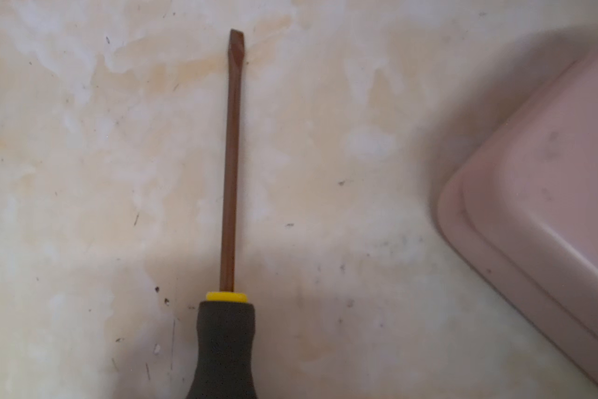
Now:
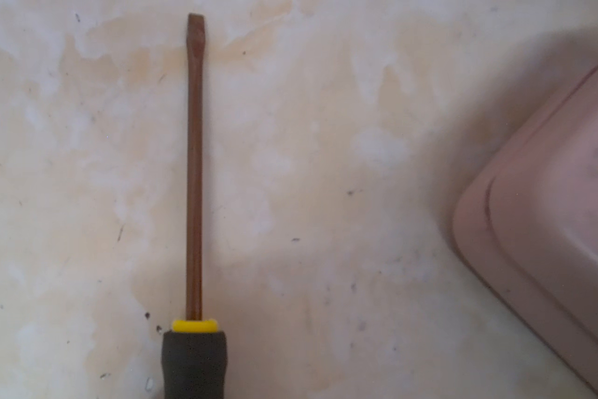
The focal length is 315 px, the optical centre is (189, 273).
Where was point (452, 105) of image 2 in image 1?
[440, 102]
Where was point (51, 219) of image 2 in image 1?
[80, 207]
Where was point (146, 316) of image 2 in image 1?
[156, 289]
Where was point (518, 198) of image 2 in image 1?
[483, 179]
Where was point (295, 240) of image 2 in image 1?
[289, 225]
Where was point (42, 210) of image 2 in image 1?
[72, 200]
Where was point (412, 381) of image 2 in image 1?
[397, 354]
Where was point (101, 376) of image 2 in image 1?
[116, 340]
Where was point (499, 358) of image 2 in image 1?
[484, 336]
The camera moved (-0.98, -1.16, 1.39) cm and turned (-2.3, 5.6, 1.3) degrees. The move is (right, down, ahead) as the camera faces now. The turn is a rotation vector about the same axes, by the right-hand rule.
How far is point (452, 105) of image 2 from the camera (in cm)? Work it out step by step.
Same point in image 1: (440, 102)
Lens distortion: small, but non-square pixels can throw off triangulation
Depth: about 10.4 cm
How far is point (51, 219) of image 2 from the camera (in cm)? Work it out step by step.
Same point in image 1: (80, 207)
Lens distortion: small
Without the rotation = (80, 207) rotated by (2.3, -5.6, -1.3) degrees = (41, 194)
Parallax in y = 194 - 219 = -25 px
Pixels from centre = 194 - 273 = -79 px
Depth = (focal length * move down - pixels from centre * move ahead) / parallax = (315 * (-1.16) - (-79) * 1.39) / (-25) = (-365.4 - (-109.81)) / (-25) = -255.59 / (-25) = 10.2 cm
